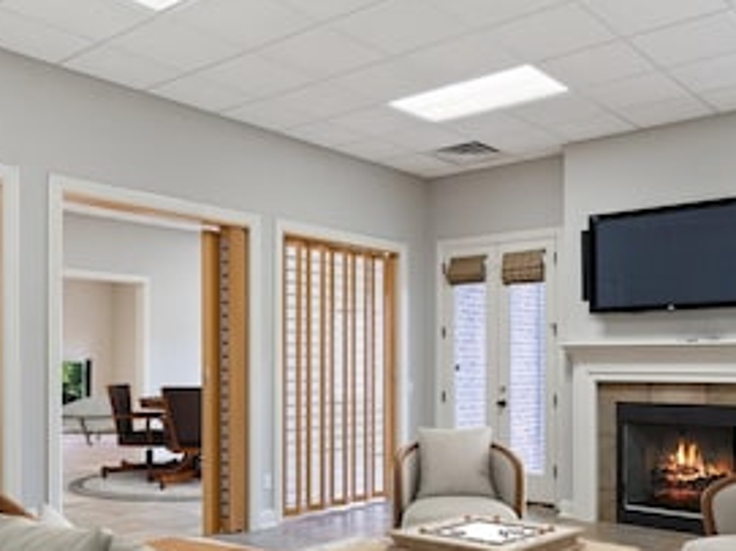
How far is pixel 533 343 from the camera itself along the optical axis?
717cm

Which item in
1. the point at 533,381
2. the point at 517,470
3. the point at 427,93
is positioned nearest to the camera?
the point at 517,470

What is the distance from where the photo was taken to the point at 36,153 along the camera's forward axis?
5093 mm

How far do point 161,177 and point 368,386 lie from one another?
2.73 m

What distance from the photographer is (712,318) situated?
19.3 feet

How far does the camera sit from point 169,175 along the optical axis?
576 cm

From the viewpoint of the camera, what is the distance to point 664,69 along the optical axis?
509 centimetres

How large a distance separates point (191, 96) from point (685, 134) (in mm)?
3585

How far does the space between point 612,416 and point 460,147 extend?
2.54 meters

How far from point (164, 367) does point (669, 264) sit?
8.85 m

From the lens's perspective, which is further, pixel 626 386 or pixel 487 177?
pixel 487 177

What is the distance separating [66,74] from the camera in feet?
17.3

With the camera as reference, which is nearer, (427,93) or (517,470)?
(517,470)

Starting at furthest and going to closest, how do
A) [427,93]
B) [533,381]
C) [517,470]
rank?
[533,381] > [427,93] > [517,470]

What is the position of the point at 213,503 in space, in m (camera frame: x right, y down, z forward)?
(-1.14, 1.71, 6.03)

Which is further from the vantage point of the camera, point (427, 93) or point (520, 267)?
point (520, 267)

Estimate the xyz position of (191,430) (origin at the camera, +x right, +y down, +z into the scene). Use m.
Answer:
(-1.78, 1.60, 8.33)

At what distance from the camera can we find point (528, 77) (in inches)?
211

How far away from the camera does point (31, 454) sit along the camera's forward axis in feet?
16.0

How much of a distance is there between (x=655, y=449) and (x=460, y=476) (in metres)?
2.16

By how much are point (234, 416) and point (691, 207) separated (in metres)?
3.69

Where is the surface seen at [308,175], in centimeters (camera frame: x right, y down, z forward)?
(-47, -79, 676)

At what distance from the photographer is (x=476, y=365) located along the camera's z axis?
7487 millimetres
